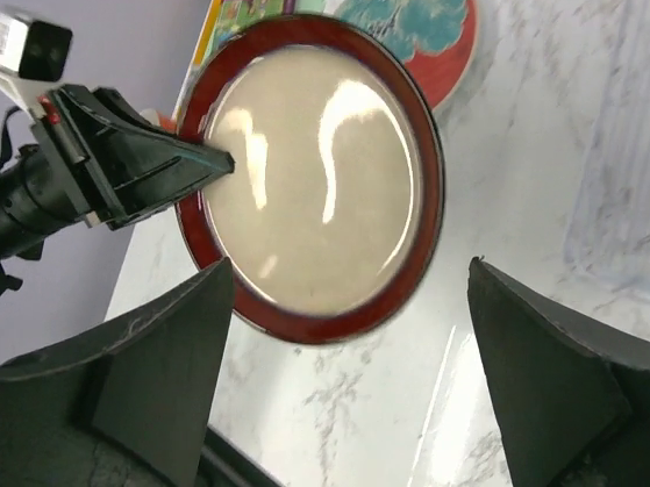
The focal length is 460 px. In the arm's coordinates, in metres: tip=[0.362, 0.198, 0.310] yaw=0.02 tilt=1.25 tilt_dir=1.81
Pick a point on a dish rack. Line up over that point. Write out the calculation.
Dish rack: at (649, 230)
Where the gripper would land: (545, 323)
Offset right in the image ≈ 0.088 m
Offset up in the image ≈ 0.066 m
Image right, in the arm's axes = (cos(yaw), sin(yaw)) = (cos(0.02), sin(0.02)) = (1.000, 0.020)
Image up, in the arm's axes = (-sin(yaw), cos(yaw)) = (-0.020, 1.000)
Move = offset right * image right + offset up * image up = 0.088 * (1.000, 0.020) + 0.066 * (-0.020, 1.000) = (0.087, 0.068) m
Target = tip + move = (0.362, 0.198) + (0.087, 0.068) = (0.449, 0.266) m
Length of the move = sqrt(0.087^2 + 0.068^2) = 0.110 m
Lined up before moving (within 0.02 m)? 0.110 >= 0.02, so no
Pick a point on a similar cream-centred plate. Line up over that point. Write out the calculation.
Similar cream-centred plate: at (323, 219)
Where the gripper would land: (545, 323)
Offset right in the image ≈ -0.091 m
Offset up in the image ≈ 0.061 m
Image right, in the arm's axes = (cos(yaw), sin(yaw)) = (cos(0.02), sin(0.02)) = (1.000, 0.020)
Image up, in the arm's axes = (-sin(yaw), cos(yaw)) = (-0.020, 1.000)
Move = offset right * image right + offset up * image up = -0.091 * (1.000, 0.020) + 0.061 * (-0.020, 1.000) = (-0.092, 0.059) m
Target = tip + move = (0.362, 0.198) + (-0.092, 0.059) = (0.270, 0.257) m
Length of the move = sqrt((-0.092)^2 + 0.059^2) = 0.109 m
Lined up before moving (within 0.02 m)? 0.109 >= 0.02, so no
